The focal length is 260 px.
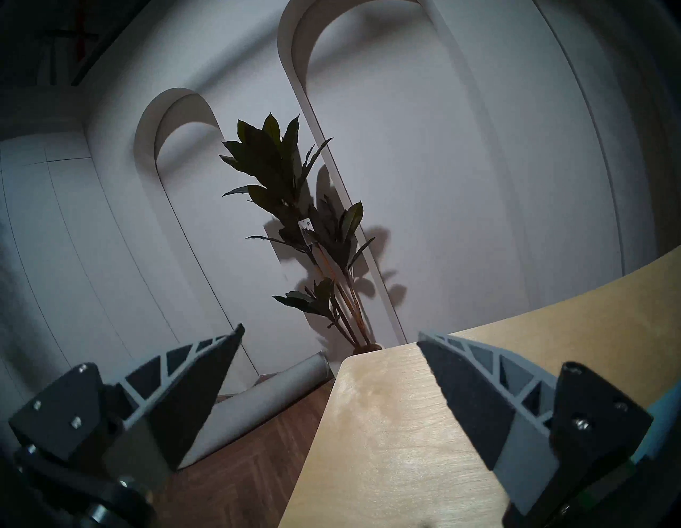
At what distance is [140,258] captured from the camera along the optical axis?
6.232 ft

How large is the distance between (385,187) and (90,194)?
7.181 feet

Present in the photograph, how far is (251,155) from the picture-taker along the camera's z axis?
3.502 feet

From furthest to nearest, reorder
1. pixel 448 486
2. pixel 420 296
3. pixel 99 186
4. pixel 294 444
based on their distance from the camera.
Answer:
pixel 99 186, pixel 420 296, pixel 294 444, pixel 448 486

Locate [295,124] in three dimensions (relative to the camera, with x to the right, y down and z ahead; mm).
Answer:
(-167, -586, 1061)

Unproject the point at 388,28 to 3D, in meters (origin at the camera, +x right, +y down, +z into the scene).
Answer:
(0.290, -1.251, 1.195)

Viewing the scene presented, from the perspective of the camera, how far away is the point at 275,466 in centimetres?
118.5

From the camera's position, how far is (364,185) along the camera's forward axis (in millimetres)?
1487

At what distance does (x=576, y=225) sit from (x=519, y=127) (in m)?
0.56

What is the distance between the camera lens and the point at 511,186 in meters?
1.17

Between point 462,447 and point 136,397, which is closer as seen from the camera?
point 136,397

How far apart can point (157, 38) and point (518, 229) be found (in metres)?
2.54

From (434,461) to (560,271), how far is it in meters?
1.42

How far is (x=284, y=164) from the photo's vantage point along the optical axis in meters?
1.15

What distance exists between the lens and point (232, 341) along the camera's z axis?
3.88 inches

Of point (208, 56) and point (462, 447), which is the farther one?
point (208, 56)

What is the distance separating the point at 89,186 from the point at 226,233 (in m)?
1.20

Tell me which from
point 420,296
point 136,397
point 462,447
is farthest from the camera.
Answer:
point 420,296

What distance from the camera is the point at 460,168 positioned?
4.308 ft

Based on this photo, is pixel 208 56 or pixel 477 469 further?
pixel 208 56

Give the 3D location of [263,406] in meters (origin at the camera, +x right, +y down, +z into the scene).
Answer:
(-0.444, 0.905, 1.551)

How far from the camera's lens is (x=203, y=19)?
1.23 metres

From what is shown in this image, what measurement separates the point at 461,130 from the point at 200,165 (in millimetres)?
1662
